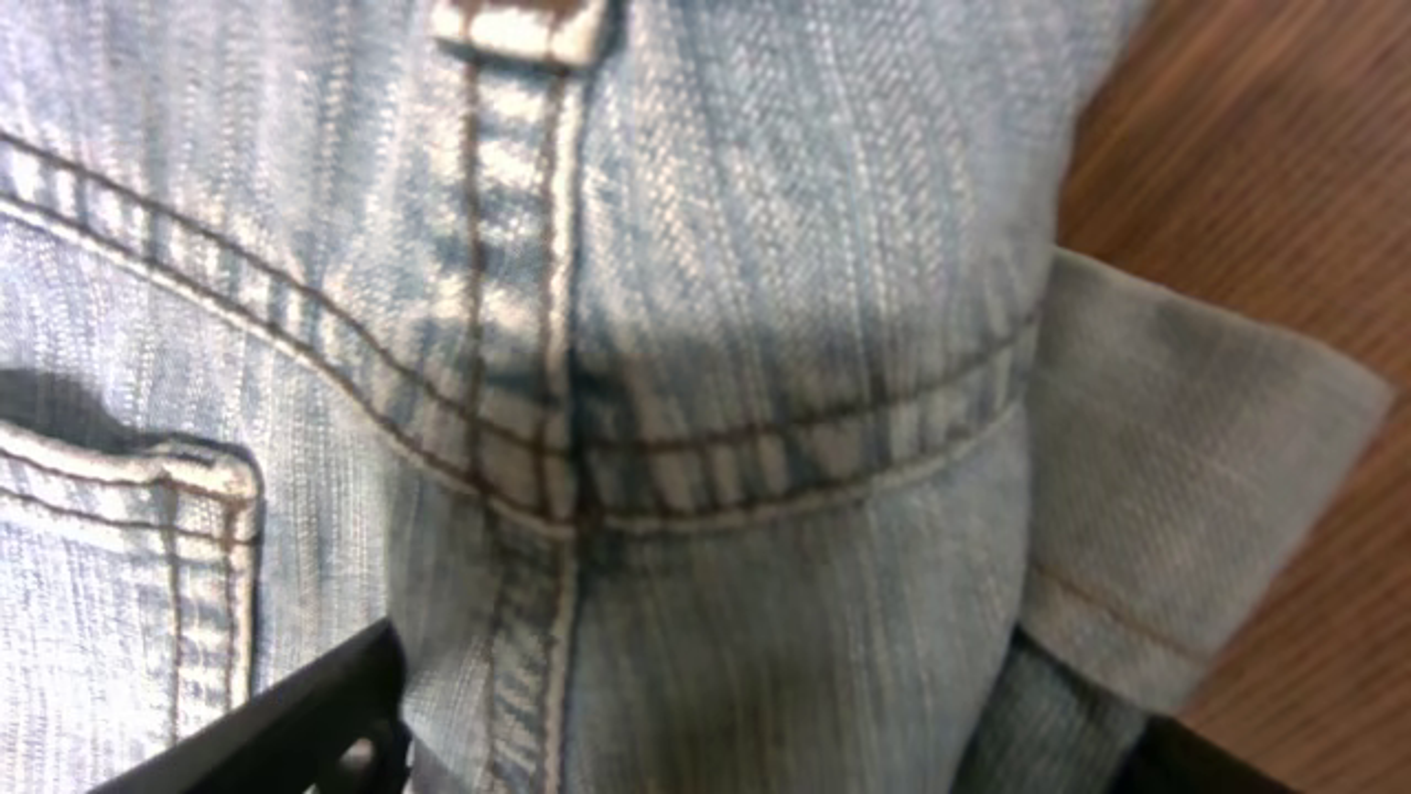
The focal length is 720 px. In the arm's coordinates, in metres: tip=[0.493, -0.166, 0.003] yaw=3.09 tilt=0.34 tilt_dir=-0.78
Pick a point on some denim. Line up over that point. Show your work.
Denim: pixel (565, 342)
Spot straight below the gripper: (700, 652)
Error right in the picture ≈ -0.005 m
Error up in the picture ≈ 0.045 m
Picture right, in the arm's axes = (cos(yaw), sin(yaw)) = (cos(3.09), sin(3.09)) = (-0.999, 0.052)
Picture up, in the arm's axes = (-sin(yaw), cos(yaw)) = (-0.052, -0.999)
Move = error right × picture right + error up × picture up = -0.005 × (-0.999, 0.052) + 0.045 × (-0.052, -0.999) = (0.003, -0.045) m
New position = tip + move = (0.493, -0.166) + (0.003, -0.045) = (0.496, -0.211) m
Distance to move = √(0.003² + (-0.045)²) = 0.045 m
Lined up before moving (within 0.02 m)? 0.045 ≥ 0.02, so no
